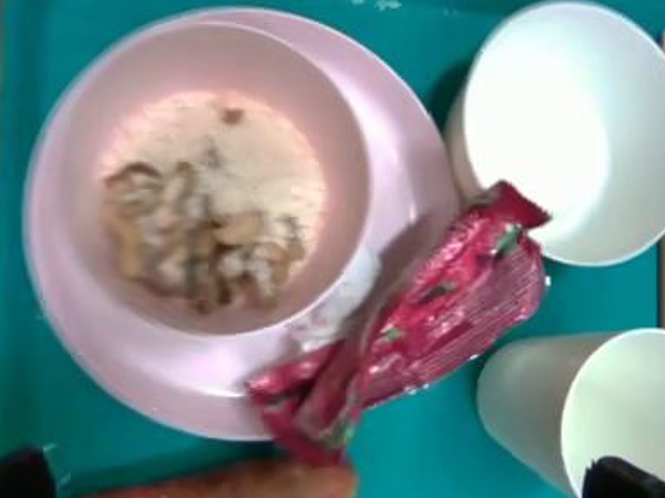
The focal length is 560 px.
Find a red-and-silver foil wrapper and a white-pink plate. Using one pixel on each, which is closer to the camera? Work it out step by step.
Red-and-silver foil wrapper: at (469, 295), depth ≈ 21.2 cm
White-pink plate: at (174, 374), depth ≈ 23.5 cm
Compare the depths: 21.2 < 23.5
Answer: red-and-silver foil wrapper
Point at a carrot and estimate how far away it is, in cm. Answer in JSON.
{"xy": [267, 486], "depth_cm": 23.5}
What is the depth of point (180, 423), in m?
0.232
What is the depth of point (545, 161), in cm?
29.5
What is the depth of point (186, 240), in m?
0.226
